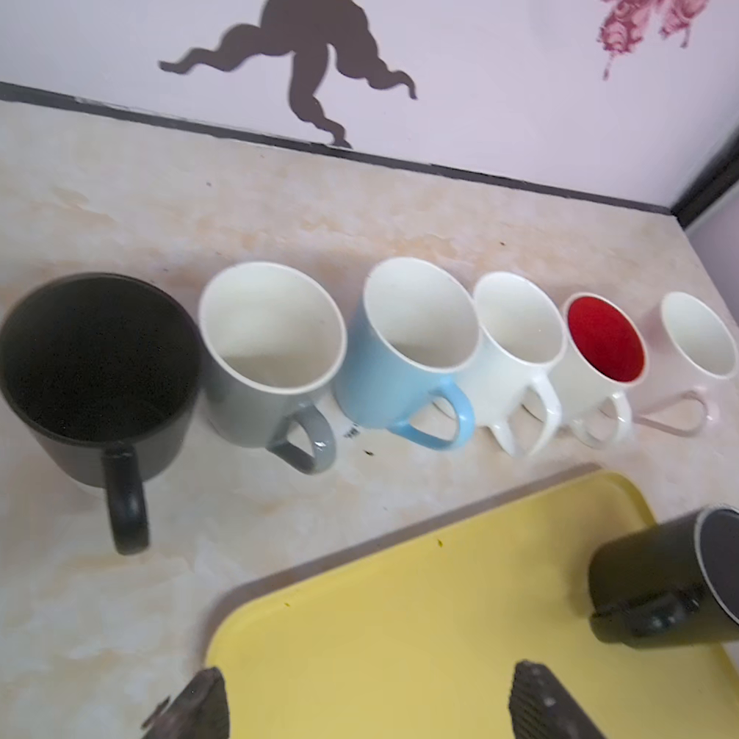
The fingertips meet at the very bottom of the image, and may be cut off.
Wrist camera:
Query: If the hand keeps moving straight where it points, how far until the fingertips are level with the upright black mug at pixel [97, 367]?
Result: 20.7 cm
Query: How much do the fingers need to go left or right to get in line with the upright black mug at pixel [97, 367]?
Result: left: 15.6 cm
